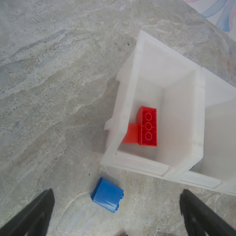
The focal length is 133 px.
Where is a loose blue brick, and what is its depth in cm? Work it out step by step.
Pixel: (107, 195)
Endpoints: (95, 187), (119, 201)
Size in pixels = sqrt((119 - 95)^2 + (201 - 187)^2) = 28 px
Real size: about 4.0 cm
Distance = focal length * real size / size in pixels = 133 * 4.0 / 28 = 19.0 cm
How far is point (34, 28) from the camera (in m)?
0.210
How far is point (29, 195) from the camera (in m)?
0.170
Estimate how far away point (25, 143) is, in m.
0.179
